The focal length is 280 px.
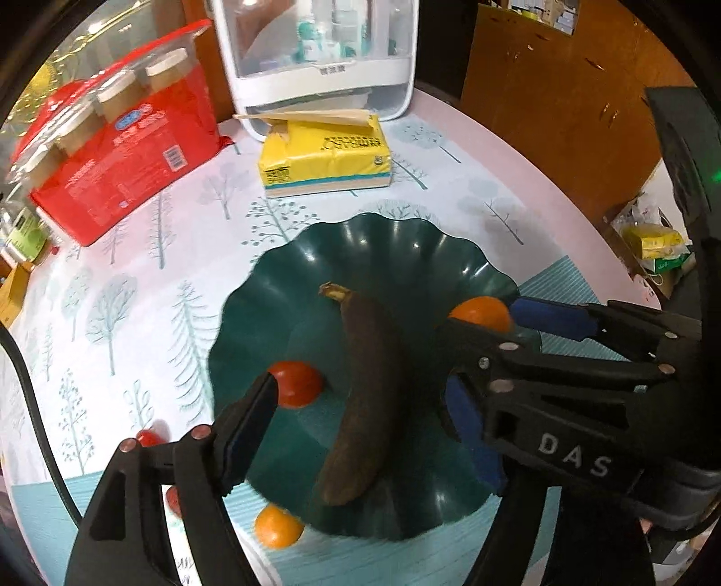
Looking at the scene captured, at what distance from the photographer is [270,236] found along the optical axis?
25.0cm

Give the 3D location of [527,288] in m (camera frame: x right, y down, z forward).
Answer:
(0.158, -0.016, 0.225)

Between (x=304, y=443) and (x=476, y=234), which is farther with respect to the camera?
(x=476, y=234)

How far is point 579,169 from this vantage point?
101.9cm

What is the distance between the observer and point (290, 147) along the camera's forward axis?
233 millimetres

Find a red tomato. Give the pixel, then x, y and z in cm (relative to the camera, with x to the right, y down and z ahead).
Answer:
(298,383), at (-3.7, 4.7, 16.1)

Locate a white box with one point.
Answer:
(316, 59)

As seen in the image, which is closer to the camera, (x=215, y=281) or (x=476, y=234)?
(x=215, y=281)

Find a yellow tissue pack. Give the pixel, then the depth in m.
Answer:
(325, 158), 0.237 m

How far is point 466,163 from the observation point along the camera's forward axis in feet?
1.006

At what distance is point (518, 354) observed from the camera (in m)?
0.080

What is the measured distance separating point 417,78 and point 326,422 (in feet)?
10.650

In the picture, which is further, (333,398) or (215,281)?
(215,281)

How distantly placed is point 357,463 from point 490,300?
0.131 metres

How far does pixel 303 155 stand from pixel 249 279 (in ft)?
0.430

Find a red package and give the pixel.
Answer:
(117, 153)

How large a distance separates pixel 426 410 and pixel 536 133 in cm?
177.0

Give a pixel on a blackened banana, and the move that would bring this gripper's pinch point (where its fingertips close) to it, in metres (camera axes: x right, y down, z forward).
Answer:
[365,397], offset (0.004, 0.017, 0.019)

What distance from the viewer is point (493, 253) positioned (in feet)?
0.793

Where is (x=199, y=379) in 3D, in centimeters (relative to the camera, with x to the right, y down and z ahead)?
(-12.7, 5.9, 18.9)

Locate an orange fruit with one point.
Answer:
(277,525)

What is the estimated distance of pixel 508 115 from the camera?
1250mm

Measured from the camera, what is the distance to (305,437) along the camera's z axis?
168 millimetres
